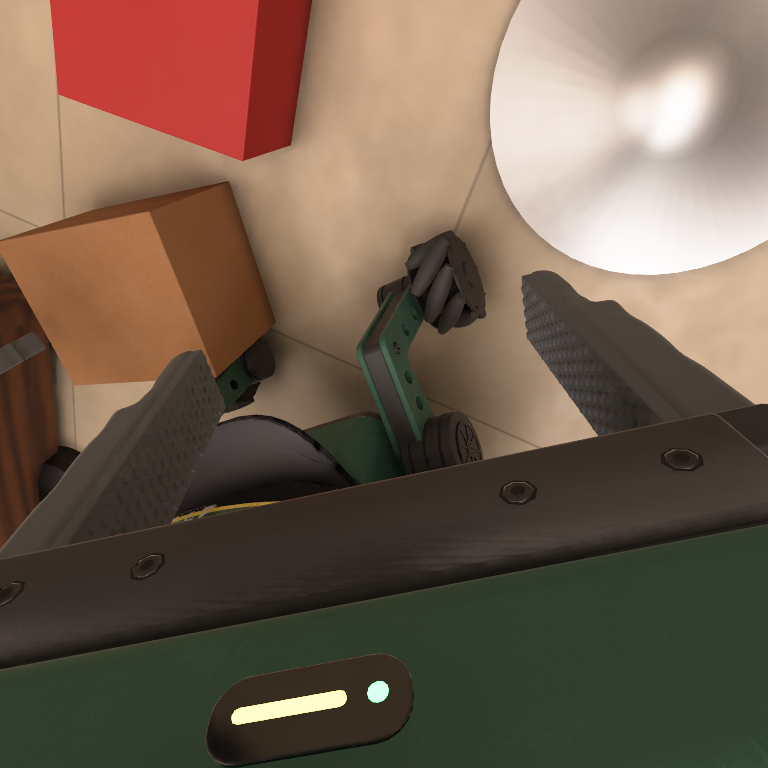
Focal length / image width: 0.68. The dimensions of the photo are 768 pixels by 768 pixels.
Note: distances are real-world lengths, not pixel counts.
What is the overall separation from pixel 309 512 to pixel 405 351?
1.703 feet

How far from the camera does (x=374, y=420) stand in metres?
0.603

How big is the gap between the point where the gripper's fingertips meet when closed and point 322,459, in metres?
0.328

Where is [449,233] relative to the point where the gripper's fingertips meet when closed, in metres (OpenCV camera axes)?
(0.087, -0.173, 0.474)

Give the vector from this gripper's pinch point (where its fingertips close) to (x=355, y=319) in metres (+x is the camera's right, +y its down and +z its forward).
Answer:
(-0.037, -0.085, 0.627)

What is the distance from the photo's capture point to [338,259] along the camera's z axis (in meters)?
0.769

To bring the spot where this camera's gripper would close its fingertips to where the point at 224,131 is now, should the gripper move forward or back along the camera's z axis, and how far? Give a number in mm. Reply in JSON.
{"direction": "forward", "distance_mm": 402}

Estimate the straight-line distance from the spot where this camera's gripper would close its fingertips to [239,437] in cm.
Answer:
36.1

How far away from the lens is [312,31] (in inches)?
24.77

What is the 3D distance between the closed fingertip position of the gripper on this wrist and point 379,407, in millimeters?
391

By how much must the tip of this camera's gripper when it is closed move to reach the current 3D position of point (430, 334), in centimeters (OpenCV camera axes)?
(7.5, -6.0, 60.4)

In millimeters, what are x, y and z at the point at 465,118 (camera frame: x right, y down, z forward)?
(97, -315, 630)

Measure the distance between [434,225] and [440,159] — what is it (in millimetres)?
82

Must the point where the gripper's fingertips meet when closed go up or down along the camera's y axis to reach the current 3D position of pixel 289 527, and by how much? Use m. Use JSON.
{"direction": "down", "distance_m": 0.033}

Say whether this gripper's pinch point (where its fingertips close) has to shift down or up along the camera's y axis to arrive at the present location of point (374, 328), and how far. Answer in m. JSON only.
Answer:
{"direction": "up", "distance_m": 0.050}

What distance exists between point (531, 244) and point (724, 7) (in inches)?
11.23

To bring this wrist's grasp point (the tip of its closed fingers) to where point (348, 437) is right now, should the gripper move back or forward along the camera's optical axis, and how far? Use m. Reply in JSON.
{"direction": "forward", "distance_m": 0.391}

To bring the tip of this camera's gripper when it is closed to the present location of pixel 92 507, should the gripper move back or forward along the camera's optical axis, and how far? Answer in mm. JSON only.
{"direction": "back", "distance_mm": 75}

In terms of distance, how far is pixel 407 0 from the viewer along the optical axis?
58.7 cm

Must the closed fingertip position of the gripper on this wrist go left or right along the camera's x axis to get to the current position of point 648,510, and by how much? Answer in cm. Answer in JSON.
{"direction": "right", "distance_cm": 3.6}
